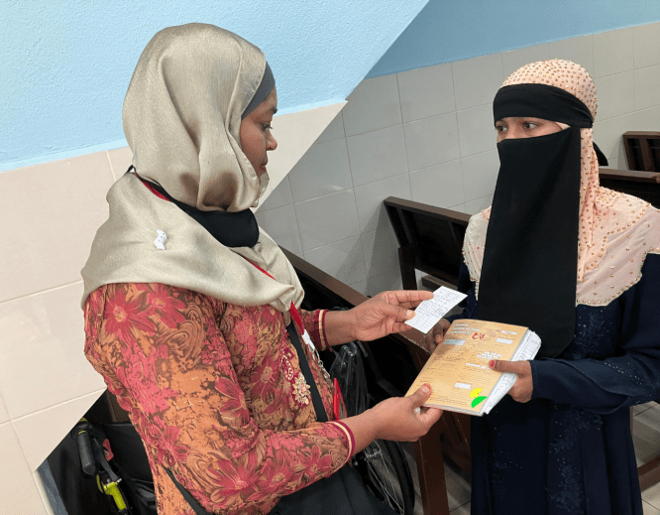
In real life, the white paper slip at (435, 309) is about 3.9 in long.
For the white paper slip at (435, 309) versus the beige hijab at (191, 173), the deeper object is the white paper slip.
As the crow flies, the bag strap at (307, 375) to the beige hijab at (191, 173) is 14.4 in.
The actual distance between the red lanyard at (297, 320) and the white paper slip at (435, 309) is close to 10.0 in.
